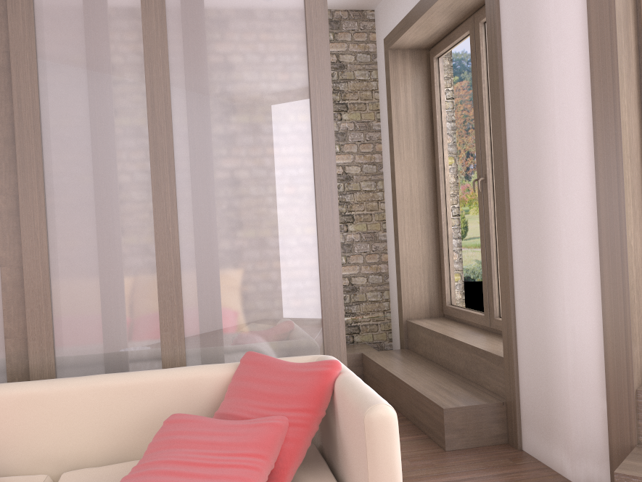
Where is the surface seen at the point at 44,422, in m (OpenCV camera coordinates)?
(-1.03, 0.67, 2.39)

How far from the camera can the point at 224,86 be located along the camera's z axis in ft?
9.10

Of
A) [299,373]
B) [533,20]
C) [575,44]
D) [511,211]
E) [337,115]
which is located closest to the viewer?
[299,373]

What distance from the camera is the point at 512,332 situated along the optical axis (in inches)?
139

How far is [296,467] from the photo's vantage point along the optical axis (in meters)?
2.08

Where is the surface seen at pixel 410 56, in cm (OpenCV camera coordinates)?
(76, -155, 543)

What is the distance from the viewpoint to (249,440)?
81.4 inches

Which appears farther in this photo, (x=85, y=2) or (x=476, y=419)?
(x=476, y=419)

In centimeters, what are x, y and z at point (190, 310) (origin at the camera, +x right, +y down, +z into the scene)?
(-56, 30, 275)

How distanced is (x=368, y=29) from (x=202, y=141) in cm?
353

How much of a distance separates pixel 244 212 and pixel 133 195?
1.56ft

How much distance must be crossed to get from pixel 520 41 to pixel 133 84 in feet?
6.41

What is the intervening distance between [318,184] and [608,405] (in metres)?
1.65

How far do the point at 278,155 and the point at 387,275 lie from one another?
321 cm

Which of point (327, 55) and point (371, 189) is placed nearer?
point (327, 55)

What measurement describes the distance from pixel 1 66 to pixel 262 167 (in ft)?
3.80

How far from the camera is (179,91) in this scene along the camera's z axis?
274 centimetres

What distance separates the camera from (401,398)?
434 cm

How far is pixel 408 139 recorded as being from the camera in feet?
17.8

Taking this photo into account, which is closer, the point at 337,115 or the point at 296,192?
the point at 296,192

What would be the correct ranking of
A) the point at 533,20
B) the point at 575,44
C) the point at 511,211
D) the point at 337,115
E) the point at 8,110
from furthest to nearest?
the point at 337,115
the point at 511,211
the point at 533,20
the point at 575,44
the point at 8,110

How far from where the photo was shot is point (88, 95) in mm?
2713

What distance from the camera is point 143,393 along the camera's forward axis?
96.9 inches
